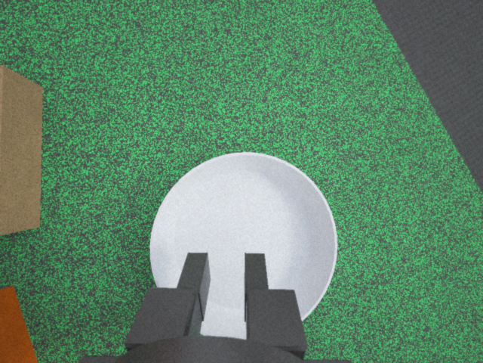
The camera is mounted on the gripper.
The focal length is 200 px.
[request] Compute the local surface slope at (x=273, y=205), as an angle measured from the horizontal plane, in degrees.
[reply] 0
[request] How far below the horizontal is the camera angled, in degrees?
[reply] 84
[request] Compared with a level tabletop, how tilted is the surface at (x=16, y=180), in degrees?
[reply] 90
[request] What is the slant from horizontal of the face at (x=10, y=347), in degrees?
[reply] 90
